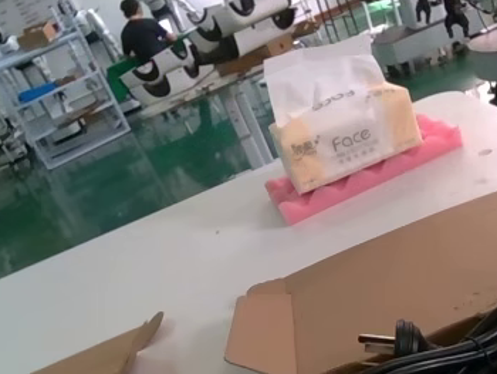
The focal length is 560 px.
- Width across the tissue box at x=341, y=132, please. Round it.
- 0.15 m.
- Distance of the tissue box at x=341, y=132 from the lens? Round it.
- 0.63 m.
